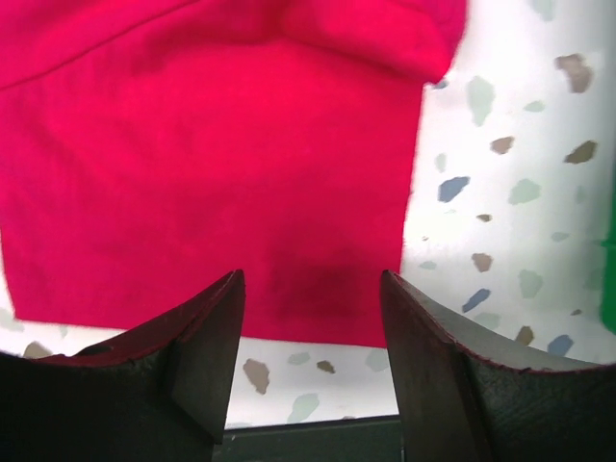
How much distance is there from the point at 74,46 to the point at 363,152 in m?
0.131

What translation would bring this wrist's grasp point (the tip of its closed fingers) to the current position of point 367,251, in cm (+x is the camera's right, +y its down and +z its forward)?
(2.6, -1.1, 3.1)

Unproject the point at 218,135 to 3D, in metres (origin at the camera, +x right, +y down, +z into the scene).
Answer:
(-0.043, -0.045, 0.168)

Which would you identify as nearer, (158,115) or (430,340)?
(430,340)

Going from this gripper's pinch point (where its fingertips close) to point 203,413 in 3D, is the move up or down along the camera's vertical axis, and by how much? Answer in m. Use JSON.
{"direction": "down", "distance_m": 0.027}

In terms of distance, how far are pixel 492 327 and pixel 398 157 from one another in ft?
0.326

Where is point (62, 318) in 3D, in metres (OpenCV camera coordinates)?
(-0.126, 0.040, 0.186)

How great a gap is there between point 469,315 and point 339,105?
0.394ft

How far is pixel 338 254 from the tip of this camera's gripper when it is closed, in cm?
3.5

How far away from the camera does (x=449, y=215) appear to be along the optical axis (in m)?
0.178

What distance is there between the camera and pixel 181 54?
159 mm

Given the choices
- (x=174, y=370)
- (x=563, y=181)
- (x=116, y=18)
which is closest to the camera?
(x=174, y=370)

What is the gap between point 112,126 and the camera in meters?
0.166

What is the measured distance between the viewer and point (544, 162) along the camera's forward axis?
0.173m

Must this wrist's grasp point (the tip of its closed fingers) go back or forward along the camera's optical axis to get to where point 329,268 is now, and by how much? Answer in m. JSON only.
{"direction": "forward", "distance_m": 0.033}

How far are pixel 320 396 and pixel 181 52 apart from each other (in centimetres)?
17.6

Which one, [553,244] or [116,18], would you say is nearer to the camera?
[116,18]

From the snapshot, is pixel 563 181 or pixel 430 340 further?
pixel 563 181

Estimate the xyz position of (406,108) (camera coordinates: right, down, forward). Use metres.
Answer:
(0.040, -0.057, 0.167)

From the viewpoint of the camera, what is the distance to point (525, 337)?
0.193 meters

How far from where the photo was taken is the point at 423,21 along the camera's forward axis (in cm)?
12.6

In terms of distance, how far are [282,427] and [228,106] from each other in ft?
0.539

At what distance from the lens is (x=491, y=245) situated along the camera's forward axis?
0.596 feet

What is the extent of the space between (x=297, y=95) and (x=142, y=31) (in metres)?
0.069

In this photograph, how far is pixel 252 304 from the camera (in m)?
0.186

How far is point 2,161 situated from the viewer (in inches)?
6.59

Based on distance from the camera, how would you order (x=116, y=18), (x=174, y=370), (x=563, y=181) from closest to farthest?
(x=174, y=370) → (x=116, y=18) → (x=563, y=181)
